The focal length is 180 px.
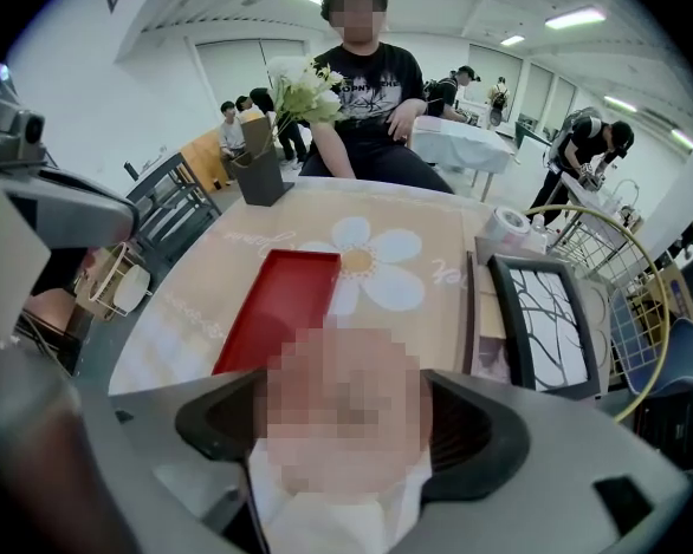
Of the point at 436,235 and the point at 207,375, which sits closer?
the point at 207,375

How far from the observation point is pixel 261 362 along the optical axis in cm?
16.4

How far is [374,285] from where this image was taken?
0.677ft

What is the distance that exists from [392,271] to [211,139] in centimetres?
324.9

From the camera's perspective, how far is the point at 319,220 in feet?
0.943

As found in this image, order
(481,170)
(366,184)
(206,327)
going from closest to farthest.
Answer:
(206,327) → (366,184) → (481,170)

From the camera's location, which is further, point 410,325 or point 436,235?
point 436,235

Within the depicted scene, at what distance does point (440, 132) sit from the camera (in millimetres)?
1103

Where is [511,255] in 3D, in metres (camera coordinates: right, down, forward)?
(0.190, -0.025, 0.163)

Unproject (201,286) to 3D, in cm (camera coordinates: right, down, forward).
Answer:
(-22.9, 1.4, 23.8)

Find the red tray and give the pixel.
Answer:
(283, 310)

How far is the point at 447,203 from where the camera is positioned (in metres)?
0.278

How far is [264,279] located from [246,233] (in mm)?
133

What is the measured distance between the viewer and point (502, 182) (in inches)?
71.50

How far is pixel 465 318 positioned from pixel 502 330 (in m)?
0.045

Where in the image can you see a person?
(366, 78)

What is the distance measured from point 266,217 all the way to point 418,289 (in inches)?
11.40

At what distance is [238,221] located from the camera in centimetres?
32.3

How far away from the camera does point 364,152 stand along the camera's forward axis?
582mm
